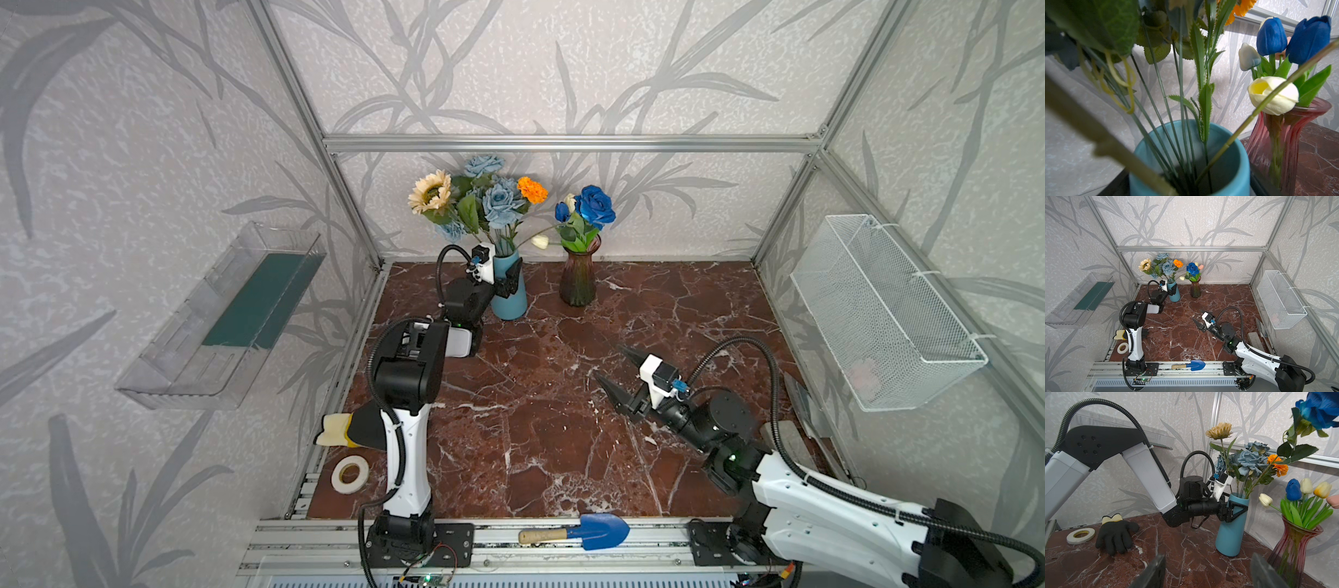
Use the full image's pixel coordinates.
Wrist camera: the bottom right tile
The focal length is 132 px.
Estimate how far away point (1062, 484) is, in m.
0.24
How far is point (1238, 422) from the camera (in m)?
0.73
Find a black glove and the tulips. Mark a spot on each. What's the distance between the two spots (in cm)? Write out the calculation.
Black glove: at (1116, 536), depth ≈ 46.5 cm
Tulips: at (1306, 486), depth ≈ 37.7 cm
Difference in the image plane ≈ 63.0 cm
Depth difference = 46.5 − 37.7 = 8.8 cm
Distance = √(difference in the image plane² + depth difference²) = √(63.0² + 8.8²) = 63.6 cm
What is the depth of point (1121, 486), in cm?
64.4
